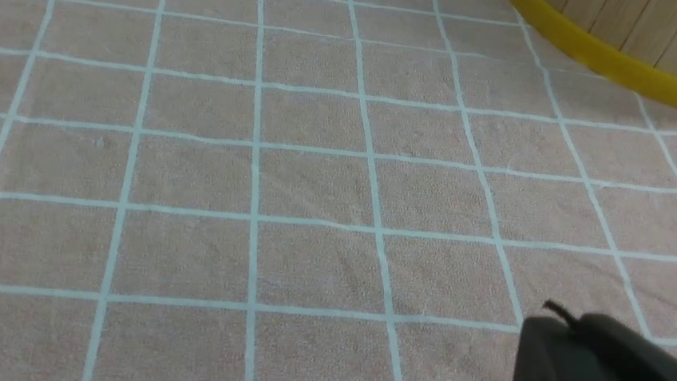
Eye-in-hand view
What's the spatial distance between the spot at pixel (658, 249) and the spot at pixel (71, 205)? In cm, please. That's roughly 23.2 cm.
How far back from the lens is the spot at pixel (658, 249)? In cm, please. Its depth is about 30.7 cm.
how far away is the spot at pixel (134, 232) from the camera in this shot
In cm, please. Somewhere near 24.4 cm.
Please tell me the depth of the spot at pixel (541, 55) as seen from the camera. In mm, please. Maybe 394 mm.
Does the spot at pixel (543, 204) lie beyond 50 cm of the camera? No.
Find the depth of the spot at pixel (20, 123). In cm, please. The camera is 26.7 cm from the spot at pixel (20, 123).
